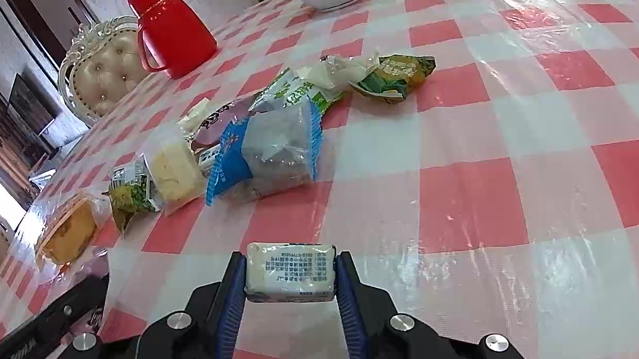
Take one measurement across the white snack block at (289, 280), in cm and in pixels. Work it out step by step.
Real size: about 2.3 cm
Endpoints: (289, 302), (291, 244)
Size in pixels = sqrt((291 - 289)^2 + (302 - 244)^2) = 58 px
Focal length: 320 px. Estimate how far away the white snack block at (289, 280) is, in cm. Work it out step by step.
Distance from the camera = focal length * real size / size in pixels = 320 * 2.3 / 58 = 12.7 cm
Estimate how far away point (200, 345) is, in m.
0.073
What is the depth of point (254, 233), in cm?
20.4
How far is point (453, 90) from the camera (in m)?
0.208
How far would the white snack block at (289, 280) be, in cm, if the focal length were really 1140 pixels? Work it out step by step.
Distance from the camera = focal length * real size / size in pixels = 1140 * 2.3 / 58 = 45.2 cm
